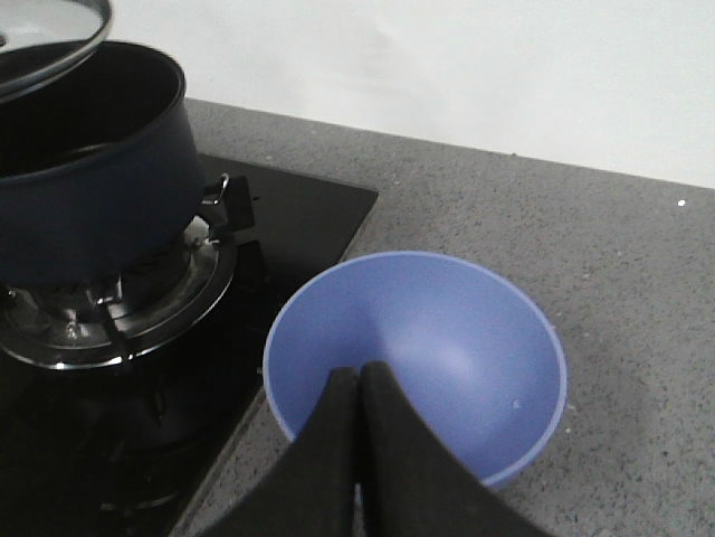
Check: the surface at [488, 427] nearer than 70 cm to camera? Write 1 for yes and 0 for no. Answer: 1
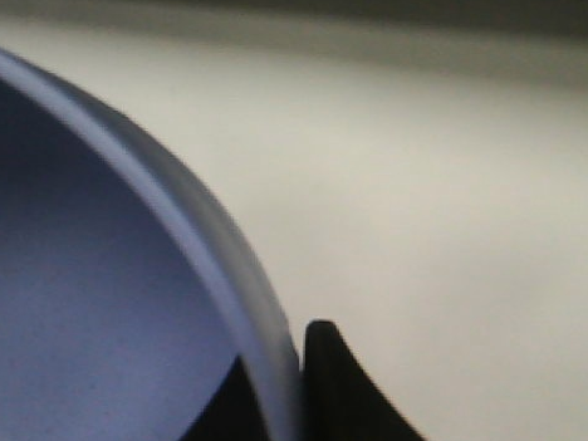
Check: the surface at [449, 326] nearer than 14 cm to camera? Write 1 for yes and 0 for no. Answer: 0
